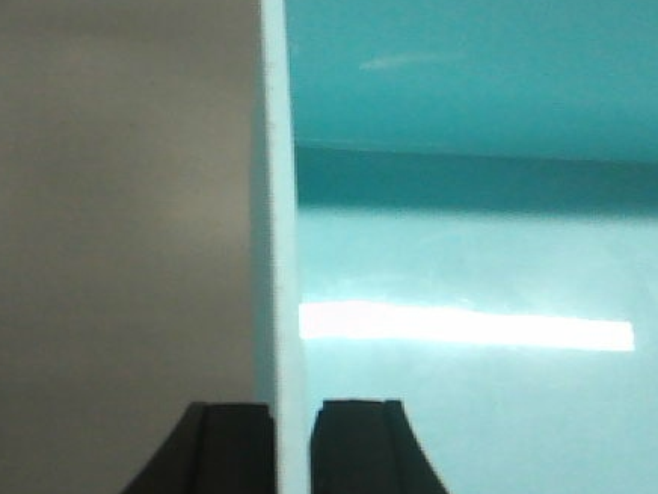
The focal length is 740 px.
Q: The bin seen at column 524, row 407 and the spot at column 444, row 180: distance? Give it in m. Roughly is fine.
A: Around 0.07 m.
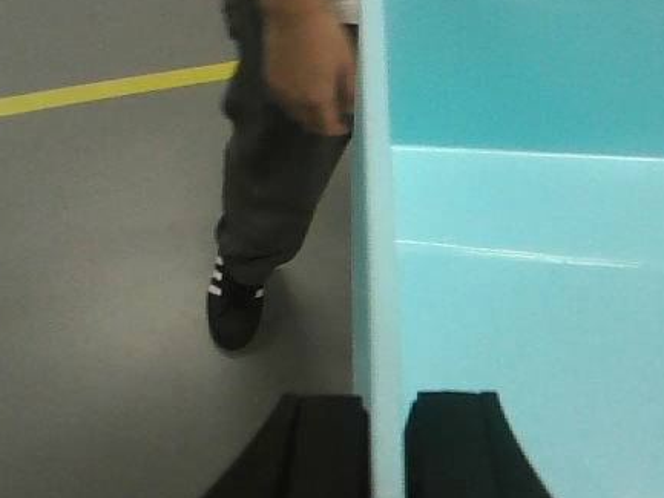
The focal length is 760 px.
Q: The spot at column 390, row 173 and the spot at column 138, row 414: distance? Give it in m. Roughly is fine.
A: Around 1.23 m.
